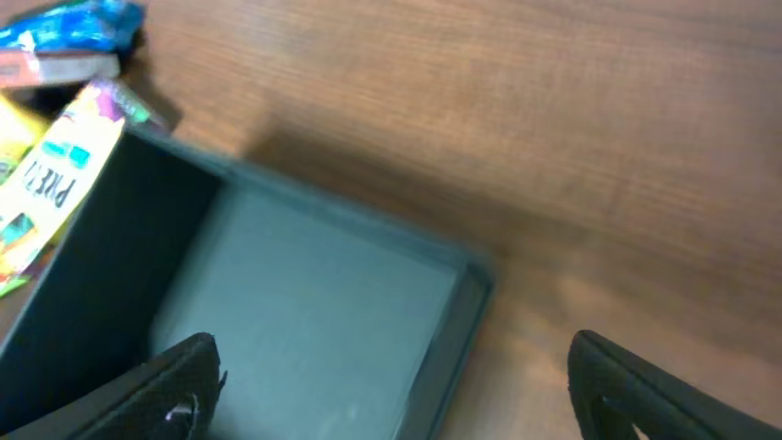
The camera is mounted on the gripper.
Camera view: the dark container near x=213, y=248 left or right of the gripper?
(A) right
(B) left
B
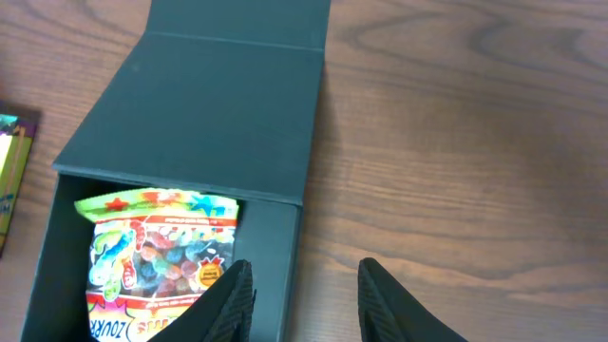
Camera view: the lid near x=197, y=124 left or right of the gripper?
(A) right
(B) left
B
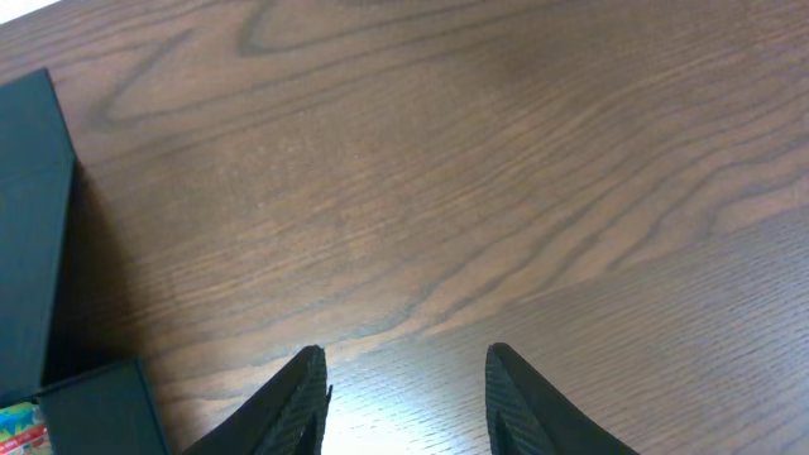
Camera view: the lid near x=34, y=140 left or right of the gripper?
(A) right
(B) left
B
